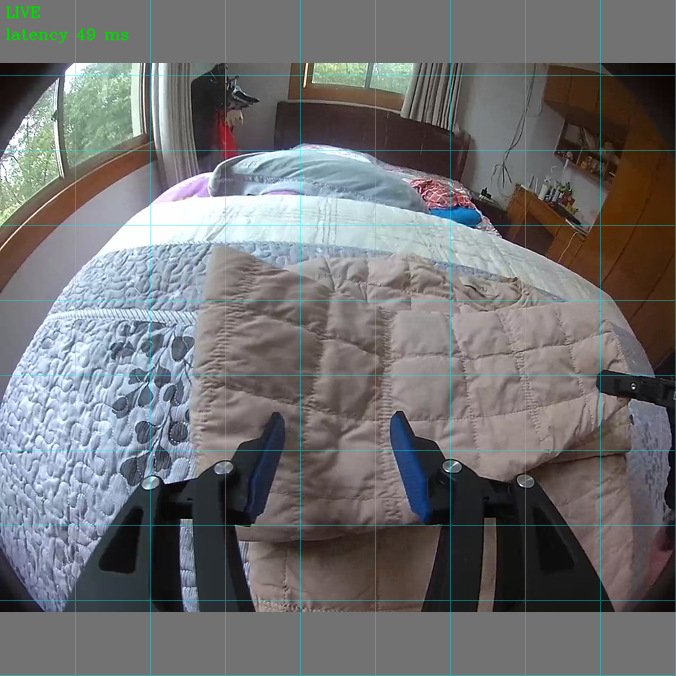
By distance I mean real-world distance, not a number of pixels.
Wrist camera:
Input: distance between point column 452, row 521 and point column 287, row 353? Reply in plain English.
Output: Around 5.0 in.
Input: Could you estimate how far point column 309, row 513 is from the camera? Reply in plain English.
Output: About 4.5 in from the camera.
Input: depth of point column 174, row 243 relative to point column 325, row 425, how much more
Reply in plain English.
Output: Depth difference is 7.1 in.
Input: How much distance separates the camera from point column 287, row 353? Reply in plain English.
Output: Somewhere near 6.1 in.
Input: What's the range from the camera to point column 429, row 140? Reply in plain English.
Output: Close to 65.6 in.
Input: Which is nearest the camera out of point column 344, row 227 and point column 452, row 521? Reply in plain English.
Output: Going with point column 452, row 521.
